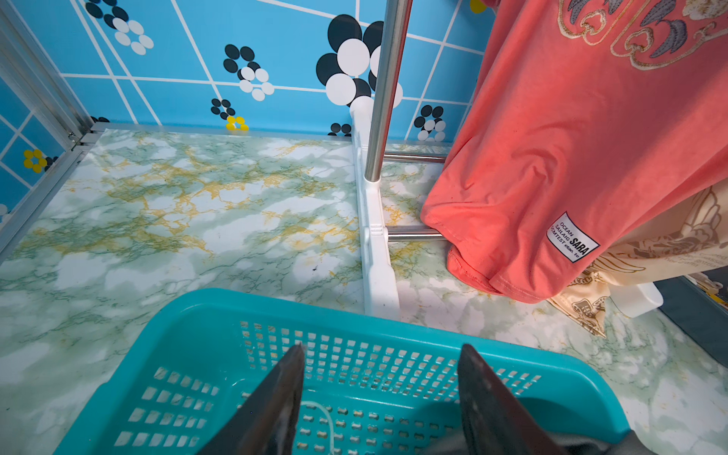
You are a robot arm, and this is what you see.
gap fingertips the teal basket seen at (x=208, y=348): 18.4 centimetres
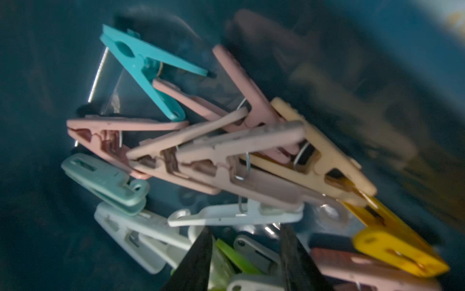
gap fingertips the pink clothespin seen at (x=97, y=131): 9.9 centimetres
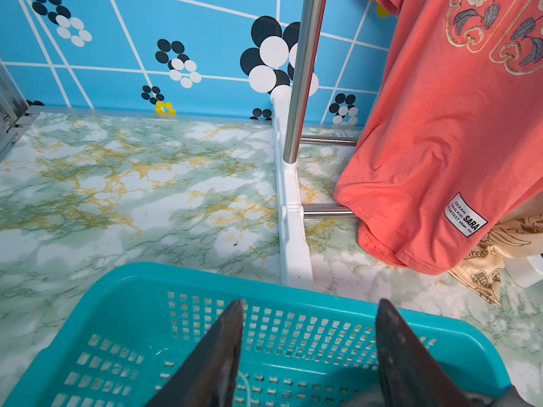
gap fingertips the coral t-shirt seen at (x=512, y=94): 33.2 centimetres
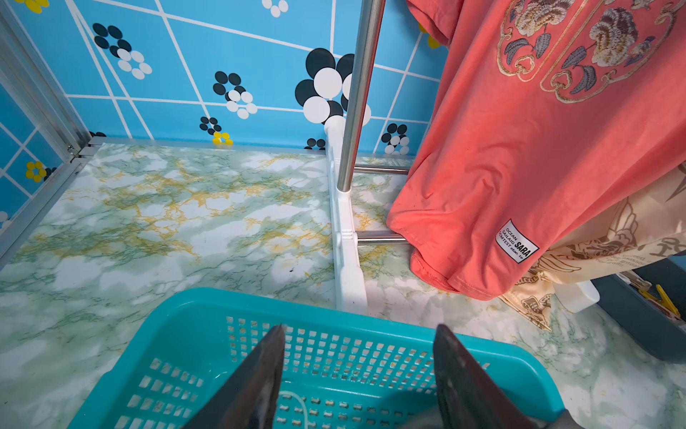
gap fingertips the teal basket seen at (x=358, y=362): 17.5 centimetres
